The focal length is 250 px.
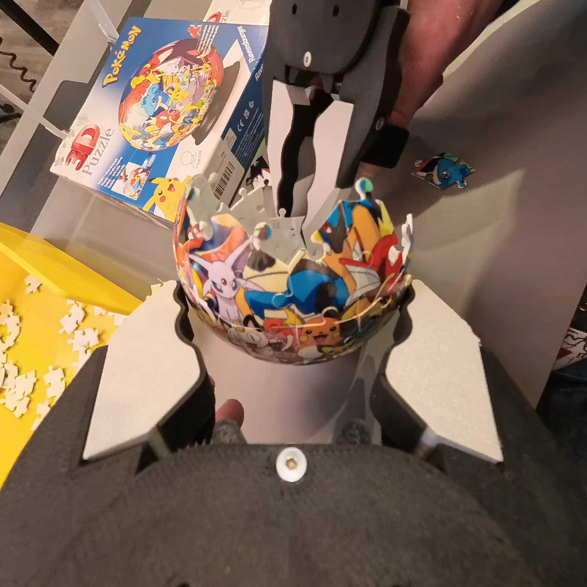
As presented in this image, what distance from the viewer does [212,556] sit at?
3.8 cm

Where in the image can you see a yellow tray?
(38, 254)

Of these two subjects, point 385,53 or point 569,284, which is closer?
point 385,53

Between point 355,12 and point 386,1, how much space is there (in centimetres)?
1.3

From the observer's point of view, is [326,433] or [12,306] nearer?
[326,433]

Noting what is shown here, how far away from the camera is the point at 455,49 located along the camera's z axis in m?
0.134

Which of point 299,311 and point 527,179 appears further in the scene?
point 527,179

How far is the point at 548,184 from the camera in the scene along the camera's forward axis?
0.563 ft

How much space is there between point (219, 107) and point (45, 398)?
0.354 meters

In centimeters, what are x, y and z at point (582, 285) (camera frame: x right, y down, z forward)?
(18.3, -0.5, 15.6)

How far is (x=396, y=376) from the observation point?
0.233 ft

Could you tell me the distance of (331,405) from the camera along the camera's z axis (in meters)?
0.187

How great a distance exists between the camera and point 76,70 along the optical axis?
0.392m

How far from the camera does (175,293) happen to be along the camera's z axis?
0.107m

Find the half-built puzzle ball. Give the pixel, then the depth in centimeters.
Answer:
(317, 286), 7.7 centimeters

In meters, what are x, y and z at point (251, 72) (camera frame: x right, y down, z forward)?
(-0.036, -0.189, 0.210)

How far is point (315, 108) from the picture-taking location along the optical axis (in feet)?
0.548

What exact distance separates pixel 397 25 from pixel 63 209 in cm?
42.3

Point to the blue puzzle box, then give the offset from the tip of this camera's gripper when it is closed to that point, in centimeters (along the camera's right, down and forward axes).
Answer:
(159, 120), offset (-12.7, -15.2, 8.9)
